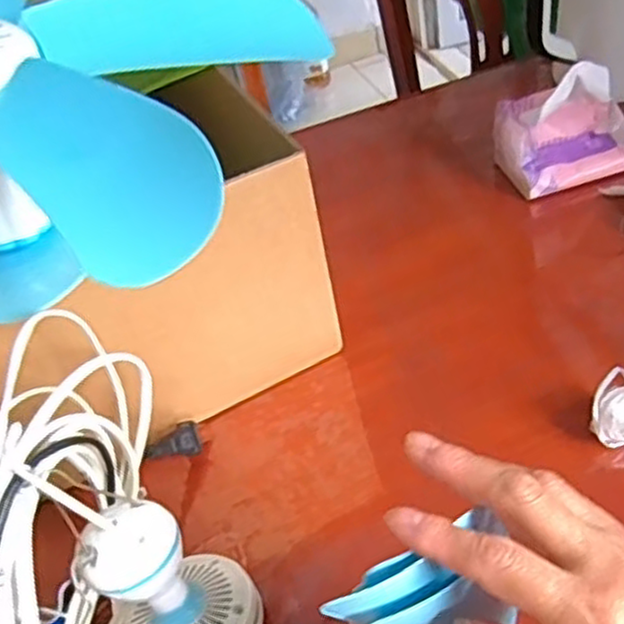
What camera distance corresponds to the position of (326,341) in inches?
23.99

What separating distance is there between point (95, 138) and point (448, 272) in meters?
0.43

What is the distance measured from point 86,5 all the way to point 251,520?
33.2 cm

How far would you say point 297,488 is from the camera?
0.53 m

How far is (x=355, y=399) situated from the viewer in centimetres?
58.8

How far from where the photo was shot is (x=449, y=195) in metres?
0.78

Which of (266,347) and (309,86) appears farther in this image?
(309,86)

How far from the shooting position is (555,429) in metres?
0.53

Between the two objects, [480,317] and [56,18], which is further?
[480,317]

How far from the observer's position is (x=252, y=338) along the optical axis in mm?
579

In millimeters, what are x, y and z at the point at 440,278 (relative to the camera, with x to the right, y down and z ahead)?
(126, -32, 694)

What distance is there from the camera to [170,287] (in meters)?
0.52

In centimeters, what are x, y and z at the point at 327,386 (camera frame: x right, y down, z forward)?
(1.5, 6.4, 60.5)

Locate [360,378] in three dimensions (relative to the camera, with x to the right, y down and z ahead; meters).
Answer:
(0.043, 0.058, 0.614)

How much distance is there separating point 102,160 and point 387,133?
58.2cm

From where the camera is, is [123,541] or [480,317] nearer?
[123,541]

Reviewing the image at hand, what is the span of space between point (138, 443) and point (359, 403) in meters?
0.18

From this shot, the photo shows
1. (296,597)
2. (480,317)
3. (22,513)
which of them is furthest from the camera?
(480,317)

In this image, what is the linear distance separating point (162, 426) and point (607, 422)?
33.8 cm

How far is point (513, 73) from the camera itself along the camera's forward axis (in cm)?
93.8

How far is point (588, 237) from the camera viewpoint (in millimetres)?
693

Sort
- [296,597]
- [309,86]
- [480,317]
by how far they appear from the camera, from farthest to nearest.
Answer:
1. [309,86]
2. [480,317]
3. [296,597]

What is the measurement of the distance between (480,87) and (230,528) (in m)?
0.66
